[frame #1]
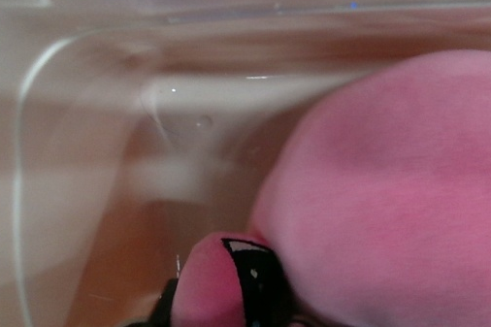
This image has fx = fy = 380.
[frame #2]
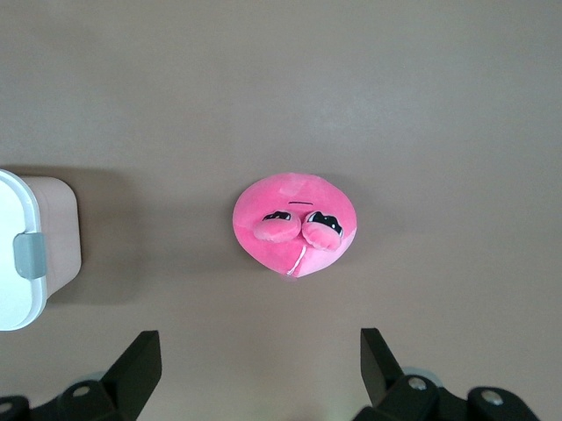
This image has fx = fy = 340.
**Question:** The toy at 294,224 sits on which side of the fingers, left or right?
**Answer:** Hmm, right.

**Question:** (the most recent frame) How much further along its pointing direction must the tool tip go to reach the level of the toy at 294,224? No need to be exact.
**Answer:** Something like 27 centimetres.

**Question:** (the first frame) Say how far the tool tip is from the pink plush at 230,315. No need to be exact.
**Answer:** It measures 5 centimetres.

